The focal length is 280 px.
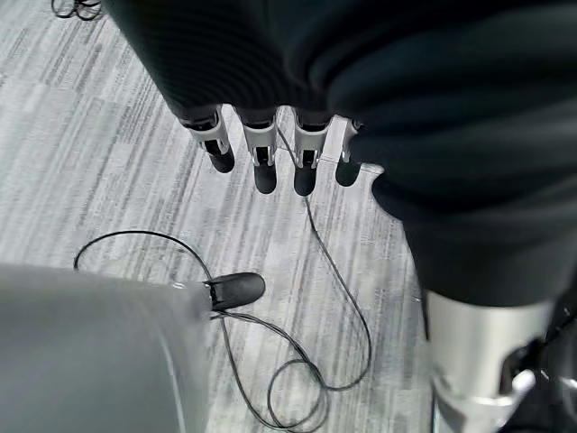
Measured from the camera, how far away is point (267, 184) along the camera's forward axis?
204 mm

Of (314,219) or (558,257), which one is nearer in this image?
(558,257)

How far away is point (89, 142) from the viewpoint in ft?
2.092

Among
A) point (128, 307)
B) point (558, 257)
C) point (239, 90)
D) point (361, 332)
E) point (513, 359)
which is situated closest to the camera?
point (558, 257)

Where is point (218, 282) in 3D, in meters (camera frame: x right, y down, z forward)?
(-0.153, 0.099, 0.564)

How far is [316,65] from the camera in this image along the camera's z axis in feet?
0.202

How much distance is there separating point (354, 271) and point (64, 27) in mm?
935

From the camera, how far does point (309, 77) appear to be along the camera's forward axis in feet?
0.218

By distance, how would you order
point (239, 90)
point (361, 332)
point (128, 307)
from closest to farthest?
point (239, 90) < point (128, 307) < point (361, 332)

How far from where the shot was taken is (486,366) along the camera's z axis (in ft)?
0.370

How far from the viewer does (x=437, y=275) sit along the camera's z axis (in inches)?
3.09

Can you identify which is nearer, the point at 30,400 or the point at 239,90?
the point at 239,90

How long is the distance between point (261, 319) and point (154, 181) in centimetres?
38.9

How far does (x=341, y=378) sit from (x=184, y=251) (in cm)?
43.0

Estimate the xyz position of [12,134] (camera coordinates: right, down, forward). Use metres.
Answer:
(-0.636, -0.222, 0.624)

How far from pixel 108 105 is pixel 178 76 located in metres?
0.748

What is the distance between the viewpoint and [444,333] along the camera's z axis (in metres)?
0.107

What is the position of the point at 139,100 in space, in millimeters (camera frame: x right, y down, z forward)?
(-370, -316, 669)

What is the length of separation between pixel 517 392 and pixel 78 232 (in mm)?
732

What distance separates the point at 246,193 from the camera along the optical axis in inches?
25.54

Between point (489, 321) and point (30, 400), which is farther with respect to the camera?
point (30, 400)

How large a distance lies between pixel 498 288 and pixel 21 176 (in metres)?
0.851

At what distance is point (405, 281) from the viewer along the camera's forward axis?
64.2cm
